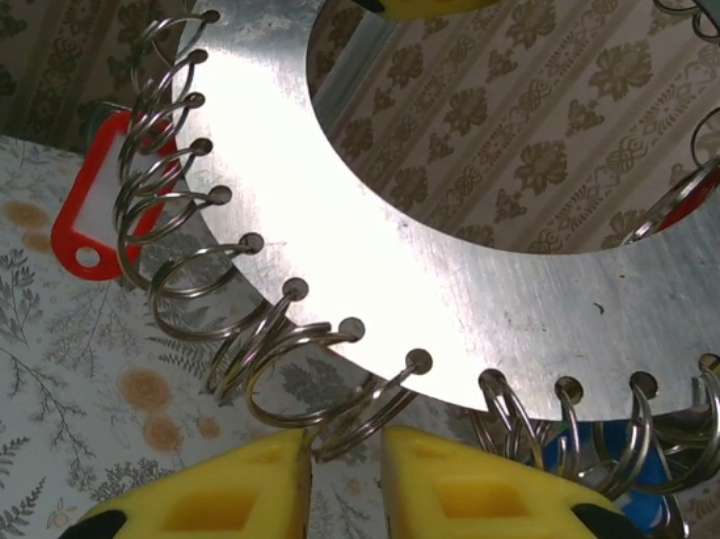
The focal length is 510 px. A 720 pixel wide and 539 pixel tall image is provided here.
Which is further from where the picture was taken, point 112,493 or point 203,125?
point 112,493

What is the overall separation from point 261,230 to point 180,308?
434mm

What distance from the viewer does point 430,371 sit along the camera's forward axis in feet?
0.27

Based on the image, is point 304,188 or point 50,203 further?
point 50,203

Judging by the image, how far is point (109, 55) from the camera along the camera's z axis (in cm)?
62.4

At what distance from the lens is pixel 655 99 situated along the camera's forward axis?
22.56 inches

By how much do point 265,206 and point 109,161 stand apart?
6.0 centimetres

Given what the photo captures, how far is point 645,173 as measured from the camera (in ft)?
1.88

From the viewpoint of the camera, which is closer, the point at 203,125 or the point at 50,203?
the point at 203,125

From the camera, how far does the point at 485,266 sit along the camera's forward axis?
0.284 ft

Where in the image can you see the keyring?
(270, 138)

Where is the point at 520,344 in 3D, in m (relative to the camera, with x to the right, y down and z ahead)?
(0.025, 0.012, 0.083)

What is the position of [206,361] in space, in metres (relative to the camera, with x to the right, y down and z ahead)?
(-0.138, 0.082, 0.456)

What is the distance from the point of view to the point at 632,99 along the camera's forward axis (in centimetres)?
58.7

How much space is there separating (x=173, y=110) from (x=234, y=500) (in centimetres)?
7.0

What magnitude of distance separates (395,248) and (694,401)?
0.05m

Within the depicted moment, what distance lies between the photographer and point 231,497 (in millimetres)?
70

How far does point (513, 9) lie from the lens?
2.257ft
